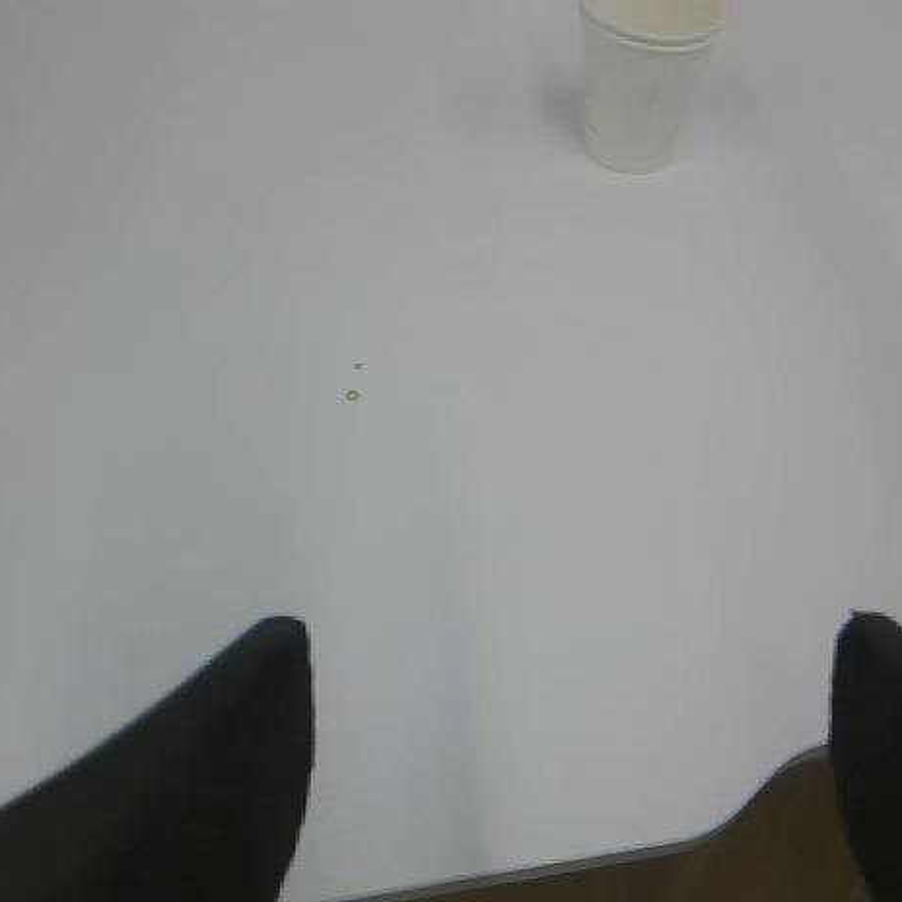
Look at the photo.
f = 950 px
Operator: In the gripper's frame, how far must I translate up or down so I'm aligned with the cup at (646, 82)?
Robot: 65 millimetres up
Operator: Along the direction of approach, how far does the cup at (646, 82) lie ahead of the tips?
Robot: about 430 millimetres
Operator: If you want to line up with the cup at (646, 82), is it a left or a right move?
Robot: right
